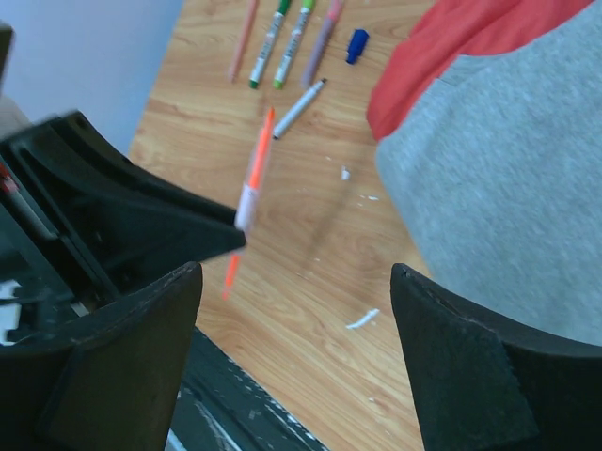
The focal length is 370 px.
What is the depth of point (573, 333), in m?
0.196
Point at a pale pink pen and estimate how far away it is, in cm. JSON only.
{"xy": [241, 46], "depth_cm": 50.4}
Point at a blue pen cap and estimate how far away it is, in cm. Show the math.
Location: (360, 37)
Endpoints: (348, 63), (363, 30)
Apparent span = √((363 - 348)² + (63 - 30)²) = 36 px
True span ≈ 3.5 cm
Distance = focal length · true span / apparent span = 370 · 3.5 / 36 = 36.0 cm
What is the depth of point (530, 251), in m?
0.214
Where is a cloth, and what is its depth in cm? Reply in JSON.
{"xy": [458, 27], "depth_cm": 27.8}
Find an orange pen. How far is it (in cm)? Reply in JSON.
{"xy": [245, 213], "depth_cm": 21.3}
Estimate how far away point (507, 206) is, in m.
0.225
